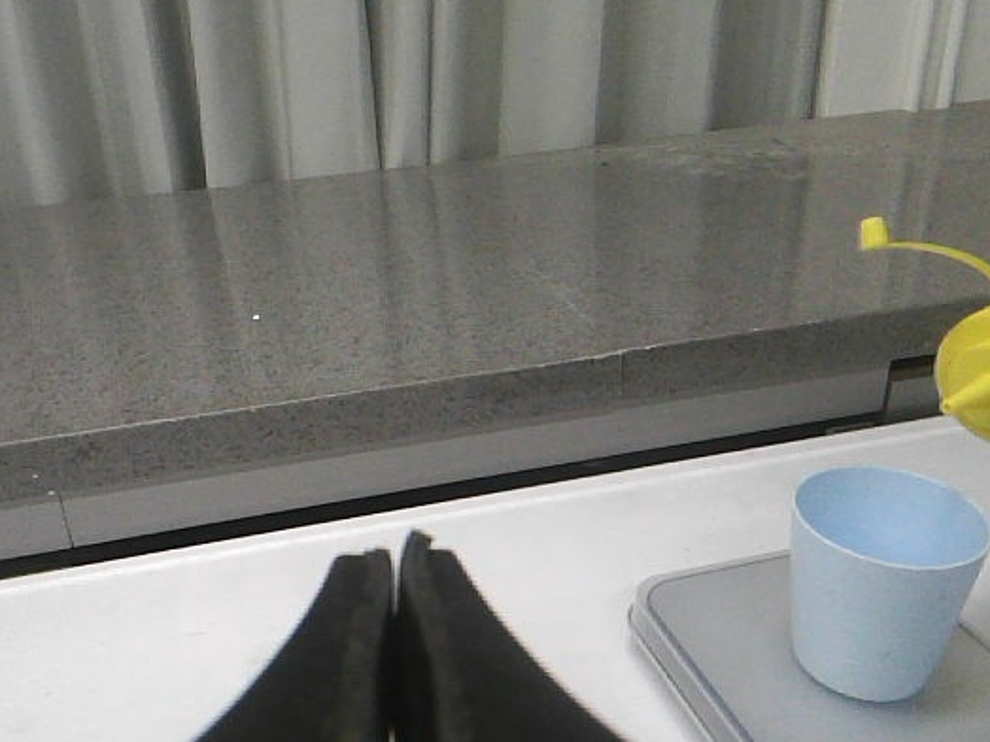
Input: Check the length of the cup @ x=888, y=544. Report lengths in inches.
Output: 4.0 in.
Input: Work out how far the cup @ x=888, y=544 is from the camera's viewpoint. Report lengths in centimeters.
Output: 42.0 cm.
